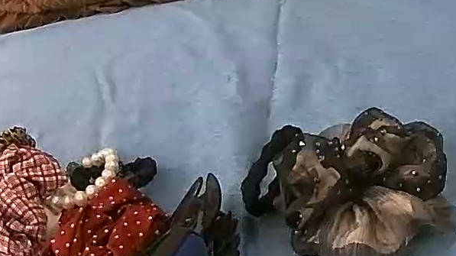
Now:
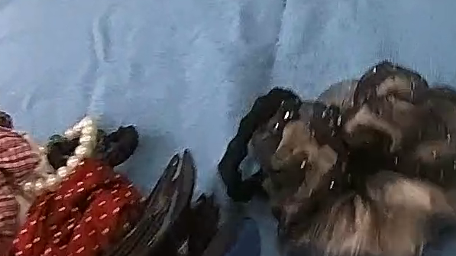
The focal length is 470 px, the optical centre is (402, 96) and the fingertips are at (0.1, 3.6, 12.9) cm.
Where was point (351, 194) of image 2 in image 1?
[350, 204]
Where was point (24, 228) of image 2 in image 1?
[59, 231]
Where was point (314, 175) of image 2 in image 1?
[323, 187]
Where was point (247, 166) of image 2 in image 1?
[264, 185]
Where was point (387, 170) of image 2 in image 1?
[377, 185]
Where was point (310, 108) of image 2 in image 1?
[316, 140]
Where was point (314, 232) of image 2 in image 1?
[322, 232]
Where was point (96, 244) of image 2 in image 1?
[133, 244]
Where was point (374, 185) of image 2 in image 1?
[369, 195]
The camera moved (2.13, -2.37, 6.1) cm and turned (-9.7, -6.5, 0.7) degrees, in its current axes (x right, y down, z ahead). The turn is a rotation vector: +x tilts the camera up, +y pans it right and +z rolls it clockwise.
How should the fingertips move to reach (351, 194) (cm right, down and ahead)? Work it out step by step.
Same point in image 1: (350, 204)
Lens distortion: small
Without the rotation = (350, 204) rotated by (9.7, 6.5, -0.7) degrees = (405, 122)
Shift in y = 122 - 194 = -72 px
Pixels from centre = 122 - 96 = 26 px
Depth = (focal length · move down - pixels from centre · move ahead) / shift = (470 · (-2.37) - 26 · 6.1) / (-72) = (-1113.9 - 158.6) / (-72) = -1272.5 / (-72) = 17.7 cm
Right of the camera = (x - centre x) · depth / focal length = (351 - 402) · 17.7 / 470 = -1.9 cm
Down from the camera = (y - centre y) · depth / focal length = (194 - 96) · 17.7 / 470 = 3.7 cm
From the fingertips = (right, down, depth) - fingertips = (-1.9, 3.7, 17.7) - (0.1, 3.6, 12.9) = (-2.0, 0.1, 4.8) cm
Would the fingertips close on that exact spot? no
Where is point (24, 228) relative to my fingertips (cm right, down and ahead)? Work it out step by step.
Same point in image 1: (59, 231)
Lens distortion: too large to triangulate
Depth by eye ≈ 16.1 cm
Right of the camera ≈ -17.8 cm
Down from the camera ≈ 6.2 cm
From the fingertips = (right, down, depth) - fingertips = (-17.8, 6.2, 16.1) - (0.1, 3.6, 12.9) = (-17.9, 2.6, 3.2) cm
Would the fingertips close on that exact spot? no
